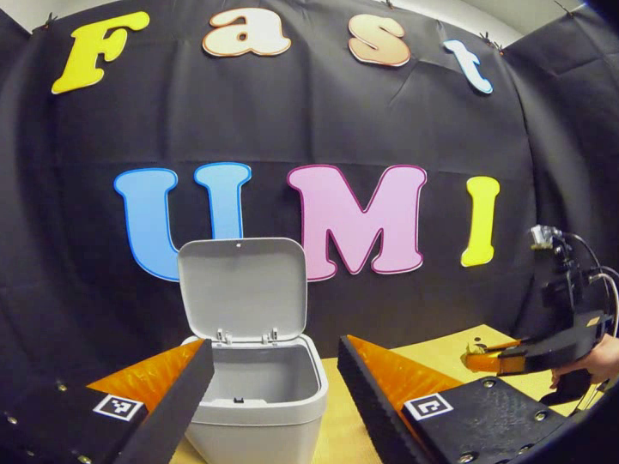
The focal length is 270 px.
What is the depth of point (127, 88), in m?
0.59
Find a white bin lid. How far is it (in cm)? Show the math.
Location: (241, 274)
Edges: (181, 293), (306, 287)
Size in pixels = √((306 - 181)² + (293 - 287)²) = 125 px
Actual size ≈ 19.8 cm
Depth = focal length × actual size / size in pixels = 270 × 19.8 / 125 = 42.8 cm
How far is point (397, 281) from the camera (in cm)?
66.9
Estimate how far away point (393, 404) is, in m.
0.07
